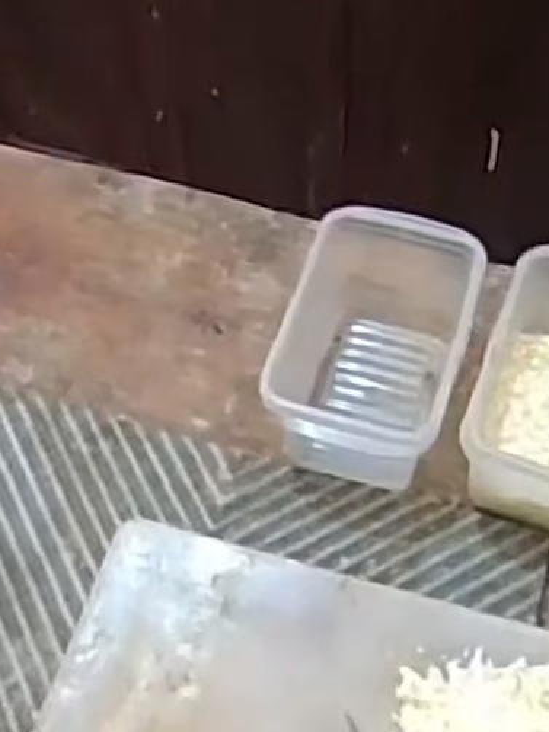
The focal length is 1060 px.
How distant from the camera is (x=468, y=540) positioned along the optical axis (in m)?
0.634

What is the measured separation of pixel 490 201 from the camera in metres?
1.481

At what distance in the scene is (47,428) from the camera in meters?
0.687

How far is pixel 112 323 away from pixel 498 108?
2.819 ft

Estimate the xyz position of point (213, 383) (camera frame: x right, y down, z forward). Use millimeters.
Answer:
(-40, 11, 709)

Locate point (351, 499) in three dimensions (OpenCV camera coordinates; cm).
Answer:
(4.8, 8.2, 65.3)

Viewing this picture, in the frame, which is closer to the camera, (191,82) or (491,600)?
(491,600)

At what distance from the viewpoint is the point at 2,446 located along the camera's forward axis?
682 millimetres

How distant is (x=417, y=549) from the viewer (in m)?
0.634

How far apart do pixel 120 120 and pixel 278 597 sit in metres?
1.133

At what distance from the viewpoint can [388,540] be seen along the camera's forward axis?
63.8 centimetres

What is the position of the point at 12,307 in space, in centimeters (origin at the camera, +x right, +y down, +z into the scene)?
(-18.1, -4.1, 74.2)

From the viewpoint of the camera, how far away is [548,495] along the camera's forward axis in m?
0.565

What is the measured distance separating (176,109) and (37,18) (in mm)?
234

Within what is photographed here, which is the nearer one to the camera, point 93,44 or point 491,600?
point 491,600

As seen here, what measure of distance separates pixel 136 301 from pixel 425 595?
0.285 m

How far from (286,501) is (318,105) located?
990 millimetres

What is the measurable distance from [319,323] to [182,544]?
165mm

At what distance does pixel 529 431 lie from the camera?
0.627 m

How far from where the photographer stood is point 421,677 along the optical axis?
1.926 ft
